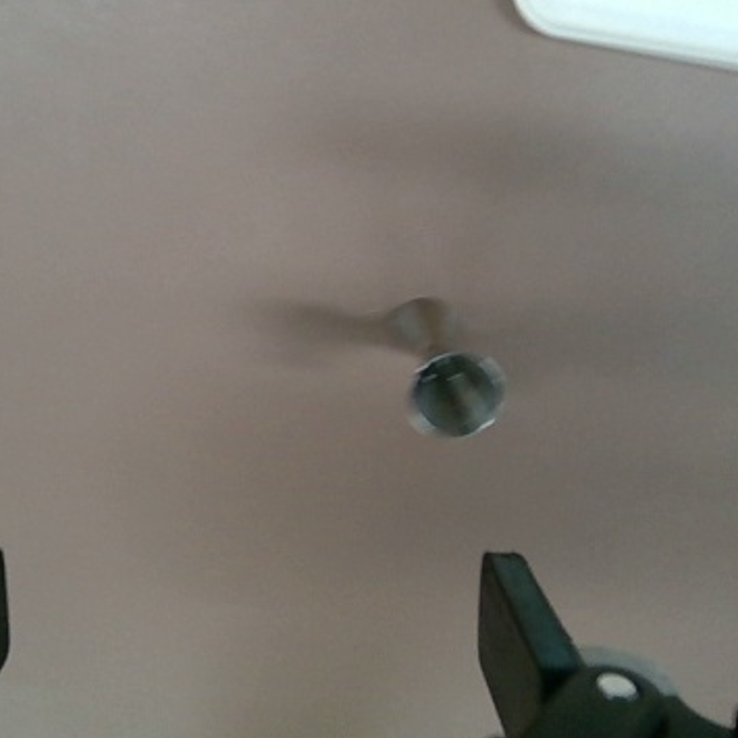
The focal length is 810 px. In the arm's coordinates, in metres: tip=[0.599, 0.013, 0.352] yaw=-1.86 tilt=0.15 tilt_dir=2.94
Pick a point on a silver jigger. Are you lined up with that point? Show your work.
Silver jigger: pixel (456, 385)
Where the gripper would land: (269, 260)
Offset right in the picture: about 0.097 m
Offset up in the picture: about -0.047 m
Picture right, in the arm's axes = (cos(yaw), sin(yaw)) = (cos(-1.86), sin(-1.86)) = (-0.285, -0.958)
Picture up, in the arm's axes = (-sin(yaw), cos(yaw)) = (0.958, -0.285)
Move = offset right * picture right + offset up * picture up = 0.097 * (-0.285, -0.958) + (-0.047) * (0.958, -0.285) = (-0.073, -0.080) m
Goal = tip + move = (0.599, 0.013) + (-0.073, -0.080) = (0.526, -0.067) m
Length of the move = sqrt((-0.073)^2 + (-0.080)^2) = 0.108 m
Lined up (within 0.02 m)? 0.108 >= 0.02, so no
